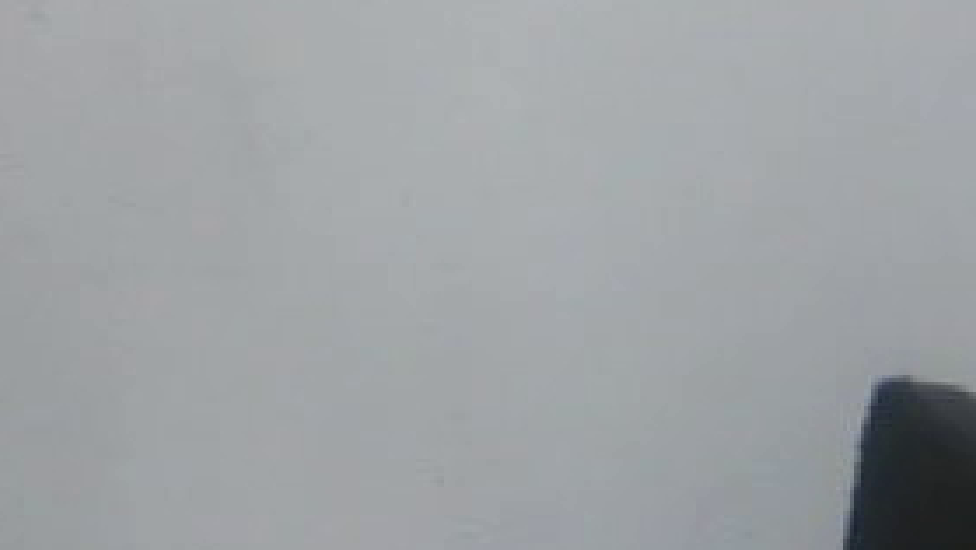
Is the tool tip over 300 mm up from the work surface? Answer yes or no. no
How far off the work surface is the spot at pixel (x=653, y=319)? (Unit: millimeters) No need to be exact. 0 mm
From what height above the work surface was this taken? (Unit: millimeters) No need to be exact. 355 mm
